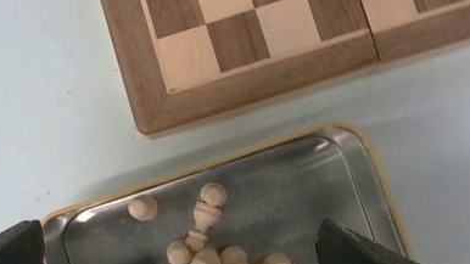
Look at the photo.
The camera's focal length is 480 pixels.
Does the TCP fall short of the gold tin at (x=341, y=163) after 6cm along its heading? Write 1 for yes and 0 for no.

1

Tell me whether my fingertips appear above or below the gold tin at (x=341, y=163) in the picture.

The fingertips appear below the gold tin at (x=341, y=163) in the picture.

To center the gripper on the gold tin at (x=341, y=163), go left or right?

Right, no doubt.

